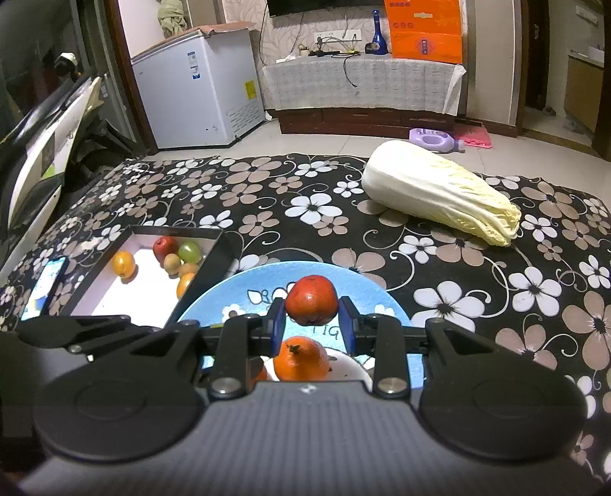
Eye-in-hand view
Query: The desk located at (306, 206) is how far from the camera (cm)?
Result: 39.4 cm.
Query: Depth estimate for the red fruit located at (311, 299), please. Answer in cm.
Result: 13.7 cm or so.
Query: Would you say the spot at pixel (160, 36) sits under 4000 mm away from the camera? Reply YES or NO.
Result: YES
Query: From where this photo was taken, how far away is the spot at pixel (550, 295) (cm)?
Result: 21.8 cm.
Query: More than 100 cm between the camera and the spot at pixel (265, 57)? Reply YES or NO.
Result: YES
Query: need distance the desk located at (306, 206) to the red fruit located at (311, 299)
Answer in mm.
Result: My estimate is 266 mm.
